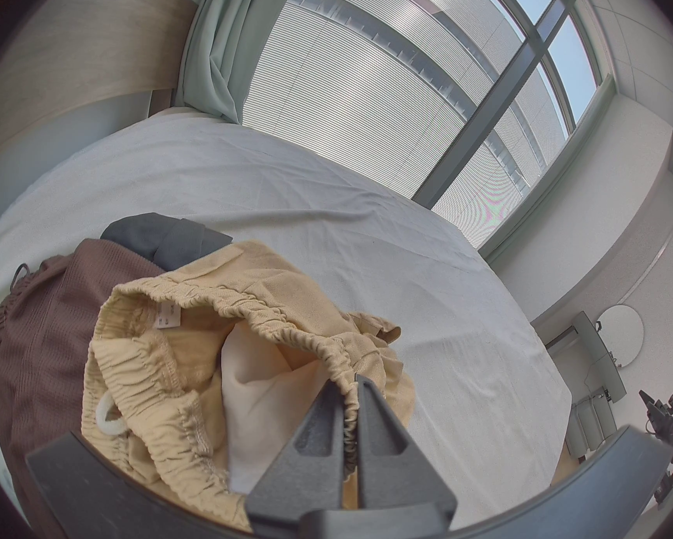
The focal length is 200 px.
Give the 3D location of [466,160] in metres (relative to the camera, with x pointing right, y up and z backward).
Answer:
(0.861, 0.737, -1.094)

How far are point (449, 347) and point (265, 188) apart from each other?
50.9 centimetres

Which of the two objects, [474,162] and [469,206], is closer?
[474,162]

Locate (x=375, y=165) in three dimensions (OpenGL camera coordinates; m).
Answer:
(0.240, 0.646, -1.151)

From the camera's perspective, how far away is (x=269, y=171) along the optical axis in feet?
1.624

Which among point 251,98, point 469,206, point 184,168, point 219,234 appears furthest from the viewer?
point 469,206

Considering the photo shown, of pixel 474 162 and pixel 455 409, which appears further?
pixel 474 162

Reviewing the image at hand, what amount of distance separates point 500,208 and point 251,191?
1.995 meters

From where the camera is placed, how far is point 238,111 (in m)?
0.706

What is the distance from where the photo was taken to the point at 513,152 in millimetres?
1075

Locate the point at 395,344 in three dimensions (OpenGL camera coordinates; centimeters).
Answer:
(8.8, -11.3, -28.6)

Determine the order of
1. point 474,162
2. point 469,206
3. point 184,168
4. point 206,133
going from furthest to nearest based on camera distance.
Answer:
point 469,206
point 474,162
point 206,133
point 184,168

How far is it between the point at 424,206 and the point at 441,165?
12.37 inches

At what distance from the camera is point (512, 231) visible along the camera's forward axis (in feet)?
4.888

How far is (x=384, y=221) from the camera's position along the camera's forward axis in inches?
25.07

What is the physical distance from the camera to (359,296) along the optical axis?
0.326 metres

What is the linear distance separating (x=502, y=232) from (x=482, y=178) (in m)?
0.641

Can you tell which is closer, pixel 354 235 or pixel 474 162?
pixel 354 235

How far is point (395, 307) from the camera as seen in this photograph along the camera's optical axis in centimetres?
35.0

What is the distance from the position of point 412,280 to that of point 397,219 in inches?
14.03

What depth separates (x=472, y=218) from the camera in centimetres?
148.6

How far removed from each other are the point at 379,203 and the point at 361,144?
0.528 m

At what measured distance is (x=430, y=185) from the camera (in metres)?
1.288
